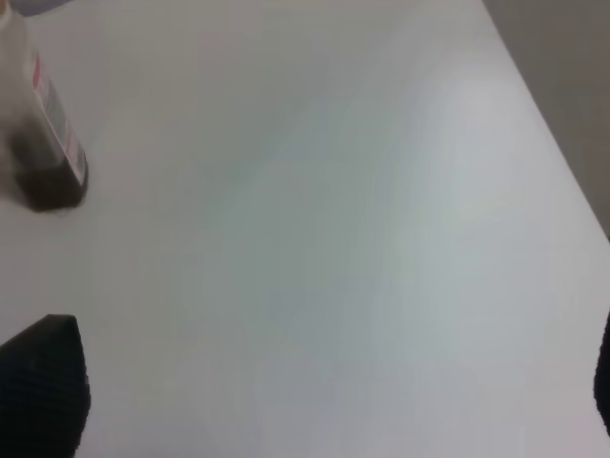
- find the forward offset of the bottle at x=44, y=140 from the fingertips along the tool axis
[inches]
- 12in.
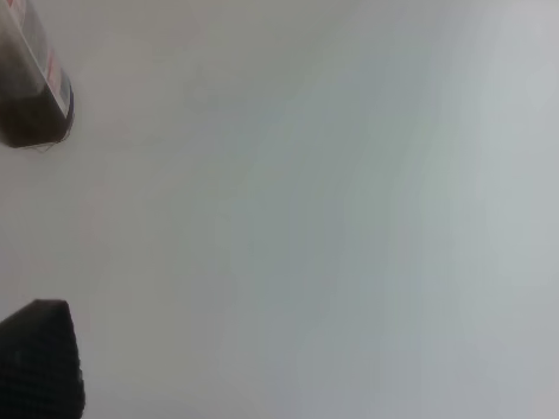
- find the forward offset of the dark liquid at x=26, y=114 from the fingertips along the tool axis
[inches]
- 12in.
